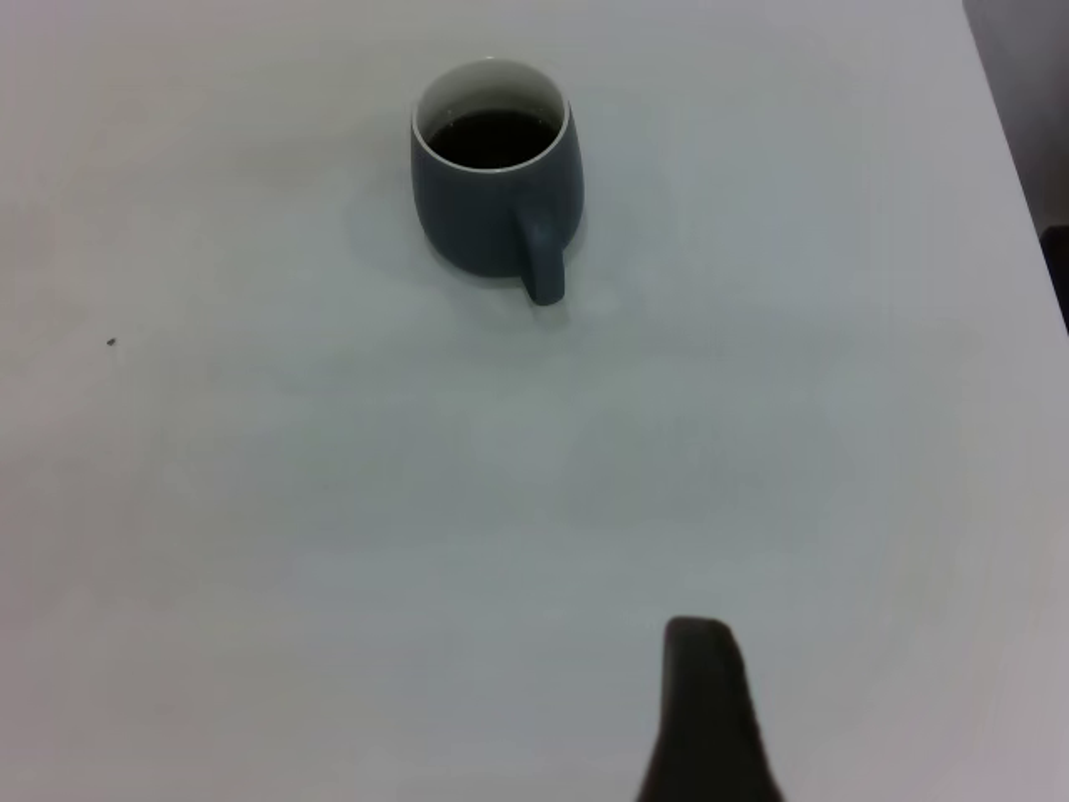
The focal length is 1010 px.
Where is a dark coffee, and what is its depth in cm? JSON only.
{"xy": [485, 141], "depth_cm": 58.1}
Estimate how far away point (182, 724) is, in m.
0.47
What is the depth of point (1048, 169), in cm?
107.3
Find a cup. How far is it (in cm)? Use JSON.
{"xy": [498, 218], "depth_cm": 53.5}
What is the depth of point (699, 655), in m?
0.12
